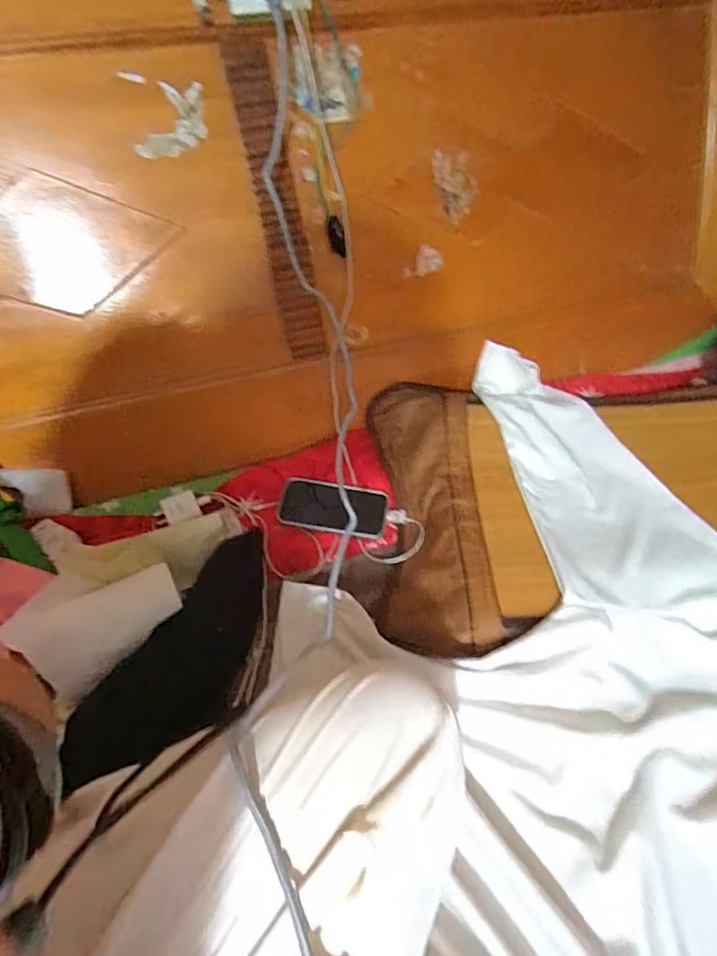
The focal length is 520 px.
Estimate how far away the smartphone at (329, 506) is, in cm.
73.6
